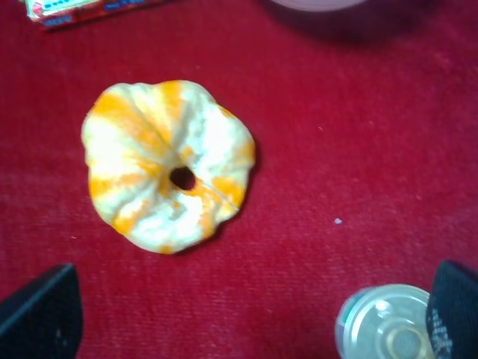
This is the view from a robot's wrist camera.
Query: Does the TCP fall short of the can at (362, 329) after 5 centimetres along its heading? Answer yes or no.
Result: yes
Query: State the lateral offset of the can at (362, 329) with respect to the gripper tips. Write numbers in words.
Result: six centimetres right
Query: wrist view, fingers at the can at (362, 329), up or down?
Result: down
